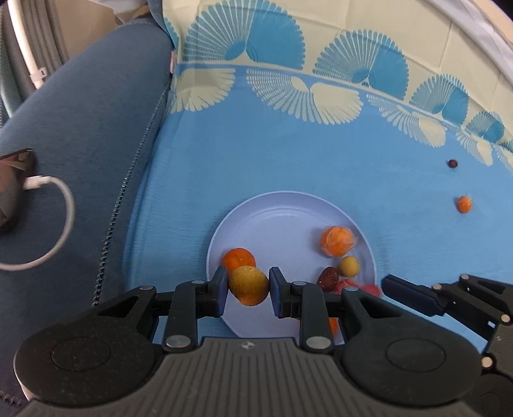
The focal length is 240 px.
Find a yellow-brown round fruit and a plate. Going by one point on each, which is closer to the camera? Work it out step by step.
Yellow-brown round fruit: pixel (248, 283), depth ≈ 13.1 cm
Plate: pixel (280, 226), depth ≈ 29.7 cm
Compare the depths: 13.1 < 29.7
Answer: yellow-brown round fruit
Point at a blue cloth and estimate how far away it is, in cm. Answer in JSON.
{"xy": [98, 112], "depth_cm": 22.1}
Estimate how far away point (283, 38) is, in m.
0.410
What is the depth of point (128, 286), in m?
0.233
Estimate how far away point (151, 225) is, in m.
0.281
